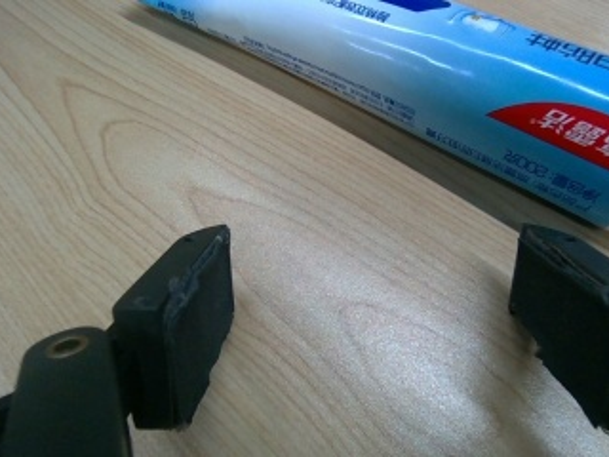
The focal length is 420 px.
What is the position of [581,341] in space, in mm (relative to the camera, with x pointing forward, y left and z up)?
(65, -46, -19)

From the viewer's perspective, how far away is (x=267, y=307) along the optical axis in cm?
10.8

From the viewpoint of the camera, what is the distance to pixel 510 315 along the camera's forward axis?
10.1 cm

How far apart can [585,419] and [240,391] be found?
0.08 metres

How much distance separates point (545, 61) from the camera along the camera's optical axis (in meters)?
0.09

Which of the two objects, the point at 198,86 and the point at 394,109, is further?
the point at 198,86

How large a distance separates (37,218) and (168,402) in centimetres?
8.9

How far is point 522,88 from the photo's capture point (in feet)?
0.31

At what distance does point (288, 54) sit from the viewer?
13.3 cm

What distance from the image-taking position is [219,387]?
0.325 feet

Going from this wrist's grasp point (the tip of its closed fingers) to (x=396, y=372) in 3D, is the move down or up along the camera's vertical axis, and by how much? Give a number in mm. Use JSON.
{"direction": "down", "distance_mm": 28}

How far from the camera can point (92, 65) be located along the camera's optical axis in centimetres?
16.0

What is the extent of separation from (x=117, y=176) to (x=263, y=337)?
7.1 centimetres

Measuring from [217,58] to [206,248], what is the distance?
0.336 feet

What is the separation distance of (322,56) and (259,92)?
0.03 metres

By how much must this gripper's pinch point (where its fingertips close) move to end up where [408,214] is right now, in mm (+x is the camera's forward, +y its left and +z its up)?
(6, -13, 11)

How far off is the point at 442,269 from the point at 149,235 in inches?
3.25

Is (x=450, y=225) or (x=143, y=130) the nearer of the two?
(x=450, y=225)

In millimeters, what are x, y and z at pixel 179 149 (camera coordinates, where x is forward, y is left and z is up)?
(137, 40, 25)

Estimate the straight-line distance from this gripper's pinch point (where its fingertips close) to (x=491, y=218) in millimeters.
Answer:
38

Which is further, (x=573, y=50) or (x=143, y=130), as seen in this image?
(x=143, y=130)

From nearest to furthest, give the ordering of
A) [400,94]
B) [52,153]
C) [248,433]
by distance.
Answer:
[248,433] → [400,94] → [52,153]

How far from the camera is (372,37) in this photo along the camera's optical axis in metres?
0.11

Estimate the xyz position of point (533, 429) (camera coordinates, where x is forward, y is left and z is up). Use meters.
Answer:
(0.088, -0.051, -0.045)

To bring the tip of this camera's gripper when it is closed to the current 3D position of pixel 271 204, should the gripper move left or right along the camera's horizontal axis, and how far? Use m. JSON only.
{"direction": "left", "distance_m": 0.027}

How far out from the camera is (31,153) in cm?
14.1

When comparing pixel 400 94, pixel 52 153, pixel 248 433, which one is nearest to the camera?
pixel 248 433
